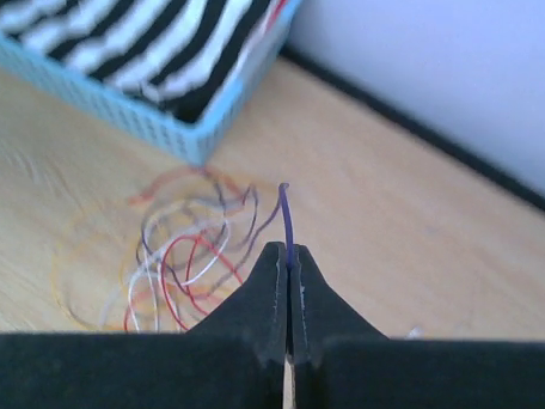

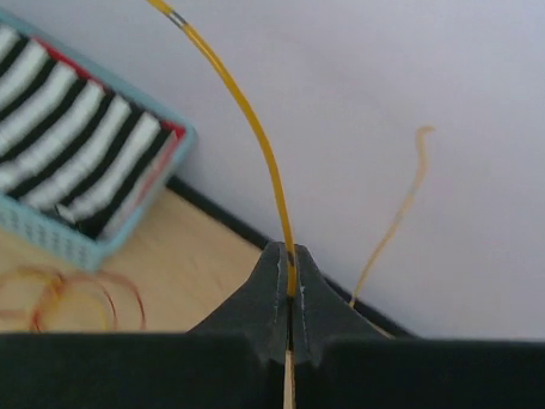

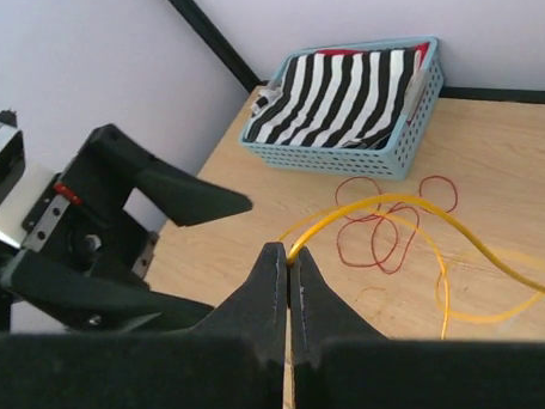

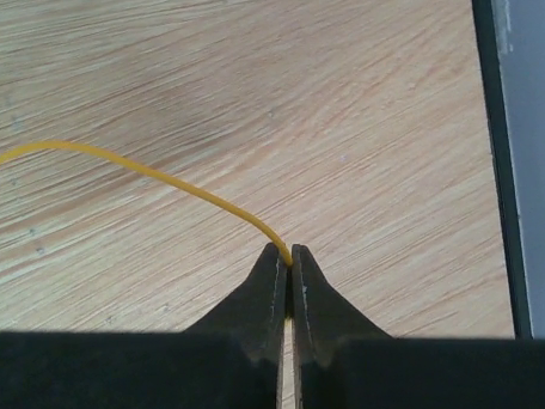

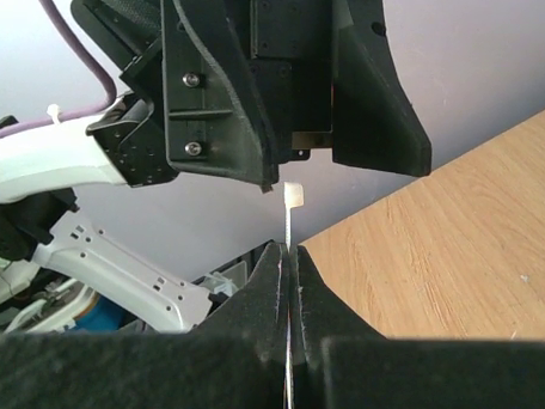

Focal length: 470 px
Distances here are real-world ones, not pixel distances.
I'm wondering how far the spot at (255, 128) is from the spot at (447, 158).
77.1 cm
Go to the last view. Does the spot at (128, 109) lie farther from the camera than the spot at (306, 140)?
yes
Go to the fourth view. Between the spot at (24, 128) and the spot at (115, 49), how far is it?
3.8 cm
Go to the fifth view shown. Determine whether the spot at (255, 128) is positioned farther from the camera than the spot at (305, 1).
no
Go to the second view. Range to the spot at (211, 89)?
53.9 cm
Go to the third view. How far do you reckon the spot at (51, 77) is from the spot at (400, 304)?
65.8 cm
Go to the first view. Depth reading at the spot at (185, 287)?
40.8 cm
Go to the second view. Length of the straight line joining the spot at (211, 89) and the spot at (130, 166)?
12.8 cm
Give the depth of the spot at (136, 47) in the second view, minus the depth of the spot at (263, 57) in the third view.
-41.6 cm
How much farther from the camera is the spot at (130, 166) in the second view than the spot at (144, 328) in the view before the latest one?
36.4 cm
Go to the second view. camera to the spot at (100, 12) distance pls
52.8 cm
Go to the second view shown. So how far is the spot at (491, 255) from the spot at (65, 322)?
47.5 cm
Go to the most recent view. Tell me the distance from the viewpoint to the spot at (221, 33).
17.4 cm
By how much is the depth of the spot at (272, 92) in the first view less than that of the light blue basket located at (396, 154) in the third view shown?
13.1 cm
